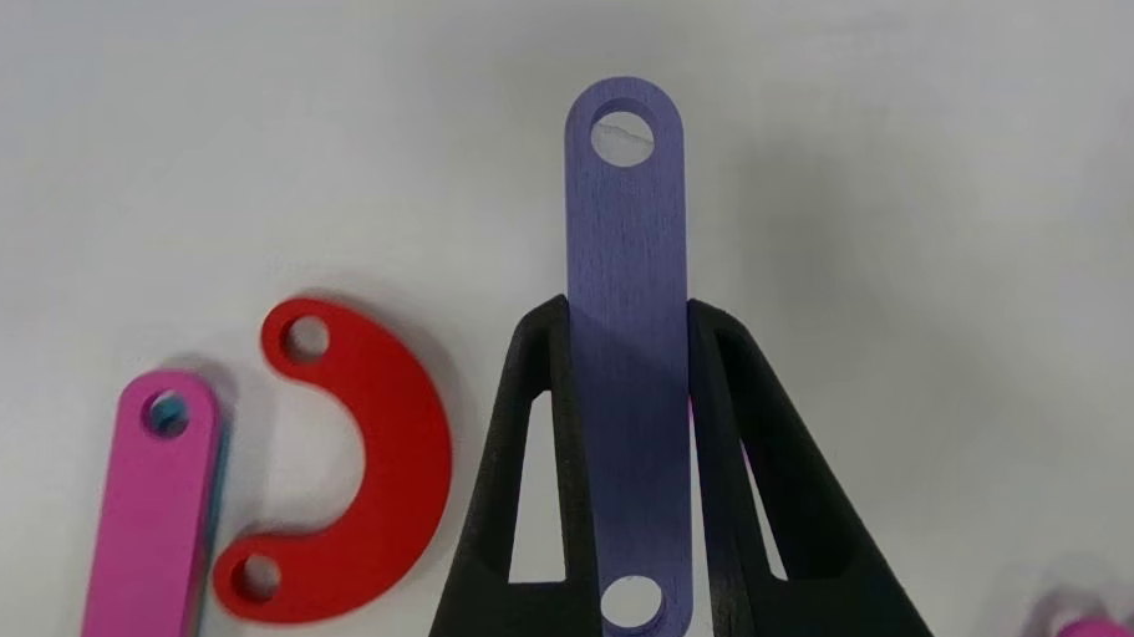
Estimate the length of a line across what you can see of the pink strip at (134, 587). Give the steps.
Physical span ≈ 2.2 cm
Endpoints: (89, 580), (199, 598)
Span in pixels = sqrt((199 - 89)^2 + (598 - 580)^2) = 111 px
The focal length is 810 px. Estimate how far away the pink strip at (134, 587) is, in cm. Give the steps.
Distance = focal length * physical span / span in pixels = 810 * 2.2 / 111 = 16.1 cm
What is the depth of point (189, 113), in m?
0.17
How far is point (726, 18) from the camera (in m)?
0.18
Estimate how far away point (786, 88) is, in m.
0.18
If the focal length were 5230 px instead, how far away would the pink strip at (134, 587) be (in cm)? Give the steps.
Distance = focal length * physical span / span in pixels = 5230 * 2.2 / 111 = 103.7 cm
